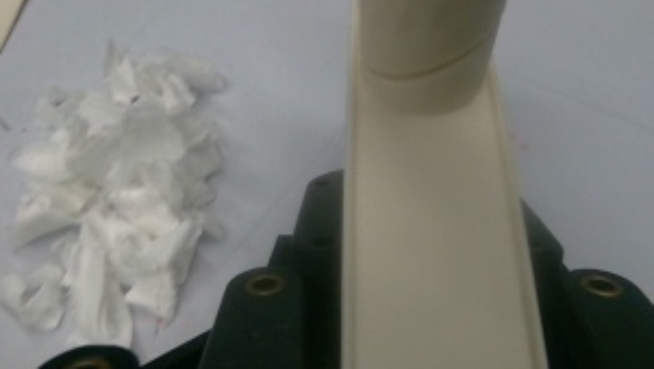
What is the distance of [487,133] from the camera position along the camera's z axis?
0.09 metres

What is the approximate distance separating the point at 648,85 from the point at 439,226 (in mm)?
167

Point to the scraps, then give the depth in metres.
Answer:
(111,198), 0.166 metres

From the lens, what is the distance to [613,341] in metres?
0.06

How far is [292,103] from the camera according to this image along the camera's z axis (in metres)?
0.20

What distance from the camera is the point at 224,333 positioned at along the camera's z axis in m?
0.06

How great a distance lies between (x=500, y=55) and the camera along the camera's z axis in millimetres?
208

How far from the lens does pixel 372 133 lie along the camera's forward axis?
9.8cm

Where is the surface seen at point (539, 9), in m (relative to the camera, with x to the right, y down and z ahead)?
(0.103, -0.085, 0.222)

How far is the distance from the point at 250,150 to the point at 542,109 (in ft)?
0.39

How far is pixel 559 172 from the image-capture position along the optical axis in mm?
172

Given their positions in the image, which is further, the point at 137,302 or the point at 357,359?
the point at 137,302

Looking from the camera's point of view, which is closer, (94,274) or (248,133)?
(94,274)

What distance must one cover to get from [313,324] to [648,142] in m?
0.17

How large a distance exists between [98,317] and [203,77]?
0.355 ft

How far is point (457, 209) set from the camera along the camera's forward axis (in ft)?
0.27

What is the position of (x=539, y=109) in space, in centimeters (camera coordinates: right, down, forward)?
(8.8, -3.1, 18.9)

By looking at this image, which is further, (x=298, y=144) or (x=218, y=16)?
(x=218, y=16)
